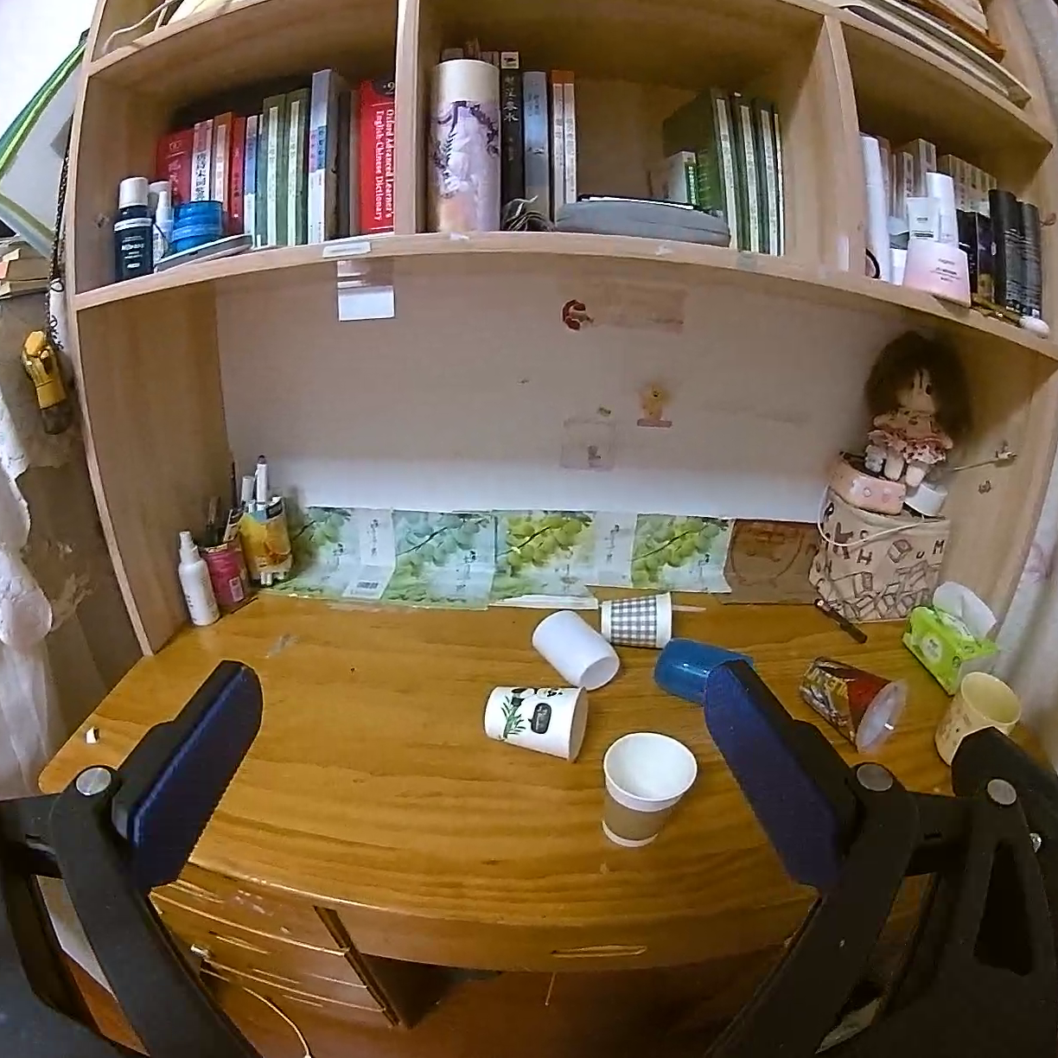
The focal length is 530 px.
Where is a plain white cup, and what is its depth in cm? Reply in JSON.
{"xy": [579, 653], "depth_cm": 54.4}
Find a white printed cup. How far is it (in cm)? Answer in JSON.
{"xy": [545, 720], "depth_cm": 44.1}
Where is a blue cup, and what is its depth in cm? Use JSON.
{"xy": [685, 661], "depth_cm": 51.6}
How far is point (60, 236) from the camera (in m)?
0.41
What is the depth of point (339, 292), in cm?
67.9
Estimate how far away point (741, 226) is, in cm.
45.6
